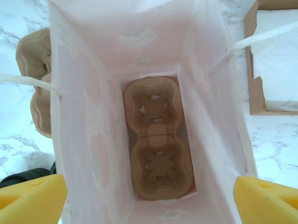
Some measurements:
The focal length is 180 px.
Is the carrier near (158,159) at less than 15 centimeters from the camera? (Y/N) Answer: N
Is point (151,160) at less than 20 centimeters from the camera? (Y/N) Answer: N
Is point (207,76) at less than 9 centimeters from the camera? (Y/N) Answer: N
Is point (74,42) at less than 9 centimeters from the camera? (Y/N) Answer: N
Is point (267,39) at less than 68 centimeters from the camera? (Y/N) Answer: Y
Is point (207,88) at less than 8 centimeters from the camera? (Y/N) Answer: N
